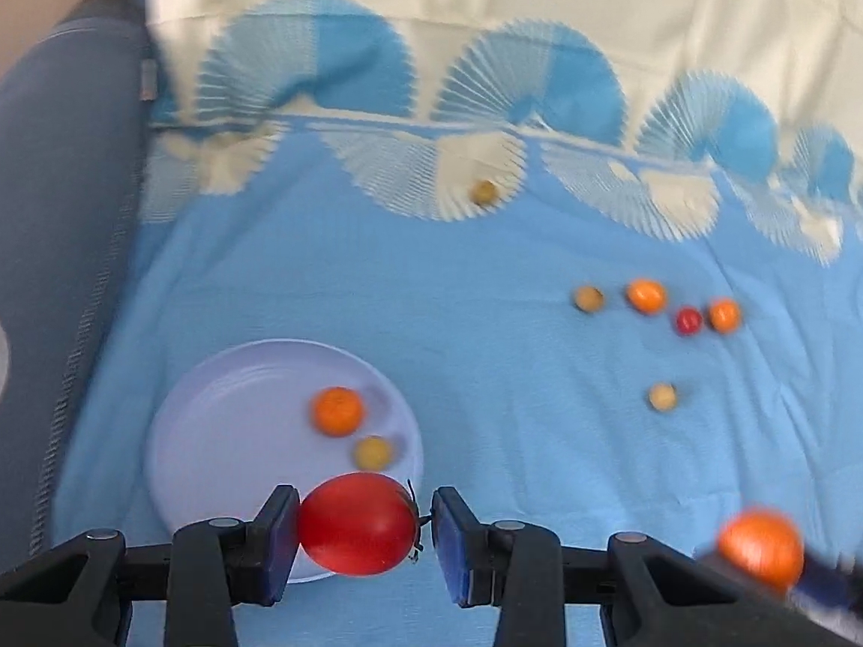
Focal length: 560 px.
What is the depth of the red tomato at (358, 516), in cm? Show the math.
True span ~ 2.6 cm
Endpoints: (358, 472), (358, 575)
Apparent span = 575 - 472 = 103 px
Depth = focal length * true span / apparent span = 560 * 2.6 / 103 = 14.1 cm
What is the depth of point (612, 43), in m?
0.573
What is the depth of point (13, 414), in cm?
30.2
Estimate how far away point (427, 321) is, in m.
0.488
